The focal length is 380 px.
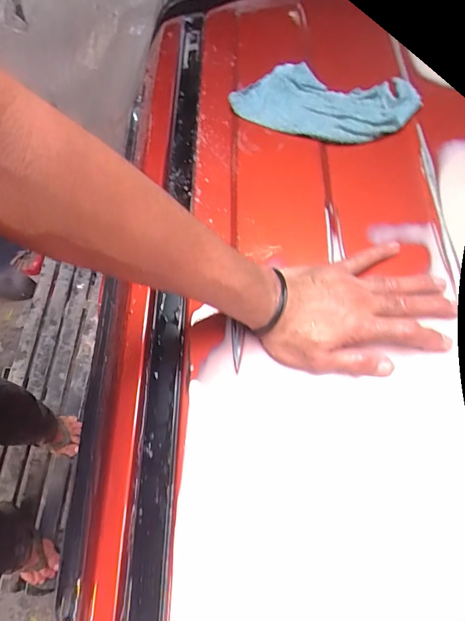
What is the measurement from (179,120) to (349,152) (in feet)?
0.74

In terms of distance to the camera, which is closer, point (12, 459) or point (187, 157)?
point (187, 157)

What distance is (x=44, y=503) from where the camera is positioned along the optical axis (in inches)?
43.02

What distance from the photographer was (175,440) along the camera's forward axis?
361mm

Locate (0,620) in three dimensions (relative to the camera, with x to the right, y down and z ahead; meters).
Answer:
(-1.094, 1.456, 1.793)

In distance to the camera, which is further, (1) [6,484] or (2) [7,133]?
(1) [6,484]

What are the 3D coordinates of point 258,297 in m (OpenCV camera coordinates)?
(0.022, -0.011, 0.317)

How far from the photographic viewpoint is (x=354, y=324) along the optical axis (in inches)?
13.32

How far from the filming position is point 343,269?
1.227 ft

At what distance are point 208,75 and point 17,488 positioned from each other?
1195 millimetres

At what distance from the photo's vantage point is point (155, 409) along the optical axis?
1.230 ft

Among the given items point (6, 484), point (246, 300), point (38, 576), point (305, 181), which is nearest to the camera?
point (246, 300)

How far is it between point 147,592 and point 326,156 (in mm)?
490

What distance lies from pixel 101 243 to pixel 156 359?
191mm

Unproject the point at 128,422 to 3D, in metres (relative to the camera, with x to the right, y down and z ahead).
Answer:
(-0.112, 0.121, 0.410)

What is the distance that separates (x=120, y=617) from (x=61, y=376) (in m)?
1.07

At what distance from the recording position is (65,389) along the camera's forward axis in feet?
4.13

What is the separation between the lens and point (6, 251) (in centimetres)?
175.7

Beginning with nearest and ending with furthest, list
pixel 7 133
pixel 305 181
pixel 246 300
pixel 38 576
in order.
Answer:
pixel 7 133 < pixel 246 300 < pixel 305 181 < pixel 38 576

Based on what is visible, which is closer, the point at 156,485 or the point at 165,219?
the point at 165,219

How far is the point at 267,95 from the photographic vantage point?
0.49 metres

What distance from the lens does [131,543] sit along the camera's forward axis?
33.9 cm

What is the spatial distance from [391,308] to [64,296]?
1282mm
